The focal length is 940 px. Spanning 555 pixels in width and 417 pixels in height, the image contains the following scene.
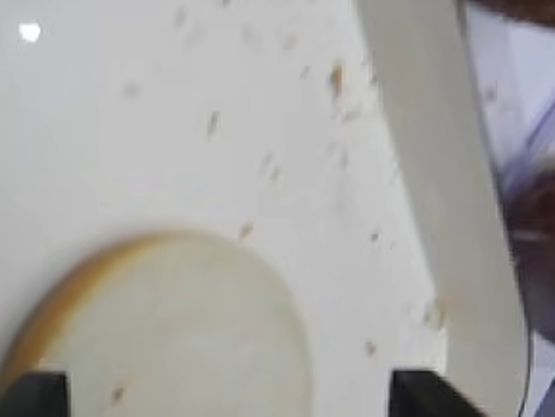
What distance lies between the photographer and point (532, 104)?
33.7 cm

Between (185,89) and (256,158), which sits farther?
(256,158)

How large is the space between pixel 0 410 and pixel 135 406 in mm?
86

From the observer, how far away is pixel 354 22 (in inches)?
9.58

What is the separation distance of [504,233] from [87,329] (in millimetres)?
145

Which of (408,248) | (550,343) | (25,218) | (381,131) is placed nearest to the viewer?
(25,218)

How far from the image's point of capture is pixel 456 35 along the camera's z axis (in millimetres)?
241

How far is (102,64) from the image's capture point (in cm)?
17.9

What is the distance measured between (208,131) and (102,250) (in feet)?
0.123

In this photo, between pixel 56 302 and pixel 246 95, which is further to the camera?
pixel 246 95

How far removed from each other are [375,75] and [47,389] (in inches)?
6.44

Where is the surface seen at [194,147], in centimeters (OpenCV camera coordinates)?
(-1.8, -1.3, 20.2)

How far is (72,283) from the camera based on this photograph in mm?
175

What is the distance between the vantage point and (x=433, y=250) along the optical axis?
28.7 cm

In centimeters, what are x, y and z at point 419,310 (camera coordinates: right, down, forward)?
(4.3, 3.1, 29.1)

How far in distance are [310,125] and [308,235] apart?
0.028 metres

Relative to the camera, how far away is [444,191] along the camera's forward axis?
272 millimetres

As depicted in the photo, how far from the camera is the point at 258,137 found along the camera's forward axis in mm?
218

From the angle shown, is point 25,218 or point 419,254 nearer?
point 25,218

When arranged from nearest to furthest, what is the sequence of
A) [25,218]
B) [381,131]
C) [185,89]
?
[25,218] < [185,89] < [381,131]

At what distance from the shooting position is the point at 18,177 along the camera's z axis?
167 millimetres

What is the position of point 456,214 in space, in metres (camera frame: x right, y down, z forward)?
(0.052, 0.002, 0.276)

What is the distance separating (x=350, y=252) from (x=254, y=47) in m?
0.069
